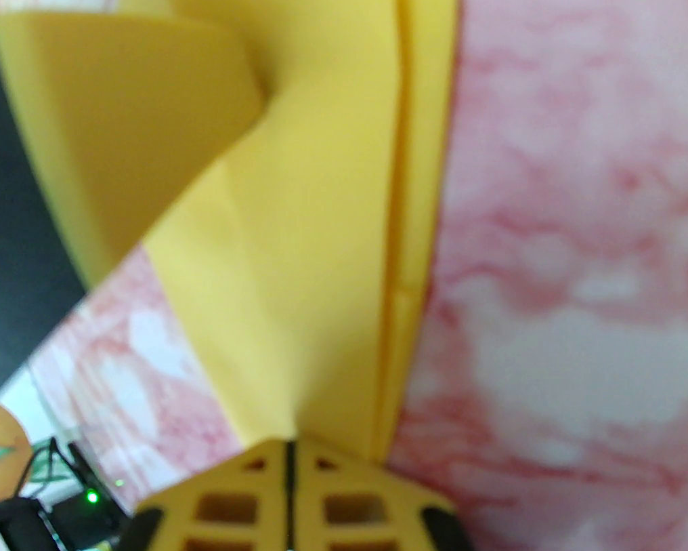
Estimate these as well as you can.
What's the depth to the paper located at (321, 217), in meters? Seen from the camera, the paper located at (321, 217) lies at a depth of 0.069 m.
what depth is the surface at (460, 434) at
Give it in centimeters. The camera is separated from the surface at (460, 434) by 6.7 cm.
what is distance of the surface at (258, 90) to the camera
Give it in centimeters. The camera sees the surface at (258, 90) at a depth of 6.6 cm.
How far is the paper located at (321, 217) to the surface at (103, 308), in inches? The surface at (103, 308) lies at a distance from the paper located at (321, 217) of about 5.1 in.
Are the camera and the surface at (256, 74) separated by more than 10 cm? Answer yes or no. No
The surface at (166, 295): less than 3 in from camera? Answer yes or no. No
